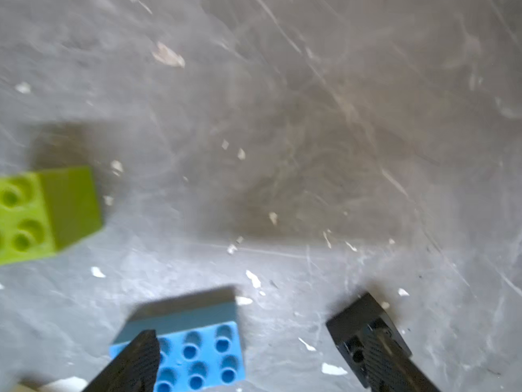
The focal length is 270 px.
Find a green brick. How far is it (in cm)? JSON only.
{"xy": [25, 215], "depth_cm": 10.7}
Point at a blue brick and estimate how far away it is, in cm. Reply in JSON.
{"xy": [198, 335], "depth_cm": 14.1}
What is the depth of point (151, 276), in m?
0.155
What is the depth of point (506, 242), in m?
0.169
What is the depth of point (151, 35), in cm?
14.0
